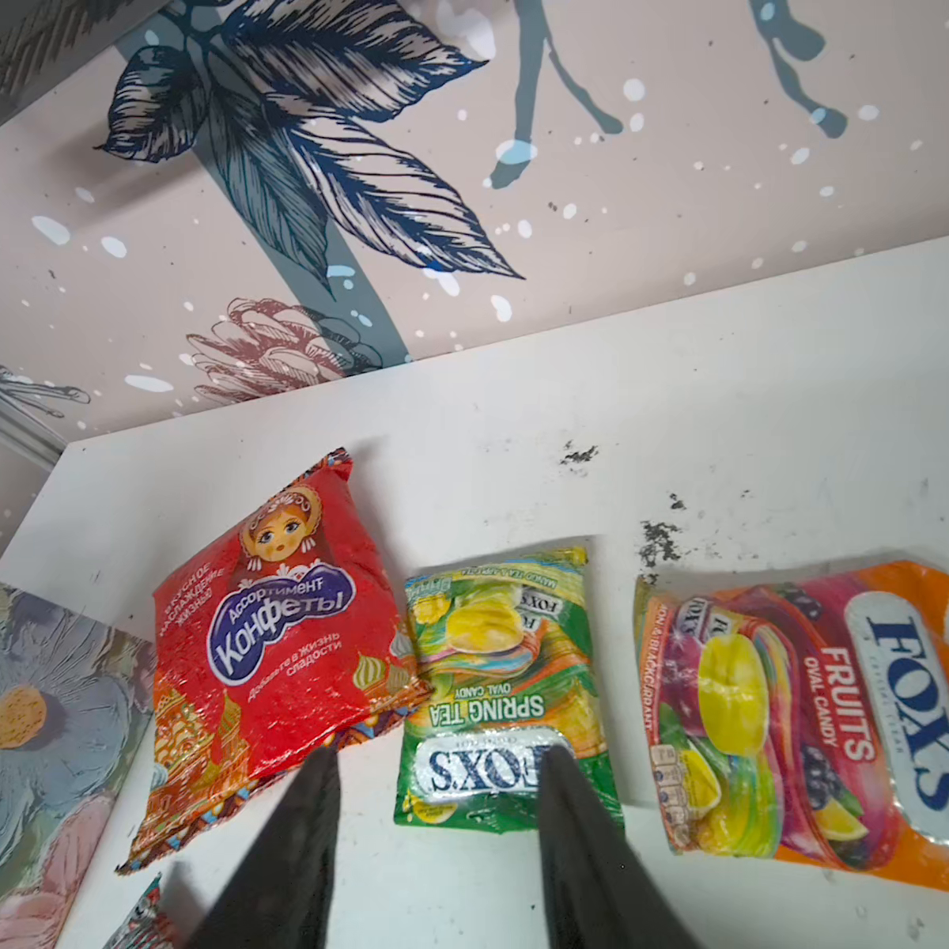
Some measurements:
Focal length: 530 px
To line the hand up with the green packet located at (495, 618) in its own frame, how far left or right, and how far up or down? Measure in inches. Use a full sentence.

To line the gripper up with the green packet located at (495, 618) in its own frame, it should move 1.4 in right and 5.6 in down.

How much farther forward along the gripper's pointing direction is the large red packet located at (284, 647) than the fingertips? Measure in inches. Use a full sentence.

The gripper's remaining advance to be level with the large red packet located at (284, 647) is 8.2 in.

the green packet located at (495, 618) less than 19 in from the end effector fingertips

Yes

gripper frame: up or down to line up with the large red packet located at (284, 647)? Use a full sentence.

In gripper coordinates, pointing straight at the large red packet located at (284, 647) requires the gripper to move down.

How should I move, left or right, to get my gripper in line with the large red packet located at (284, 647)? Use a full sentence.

Horizontally, the large red packet located at (284, 647) is offset from the gripper to the left.

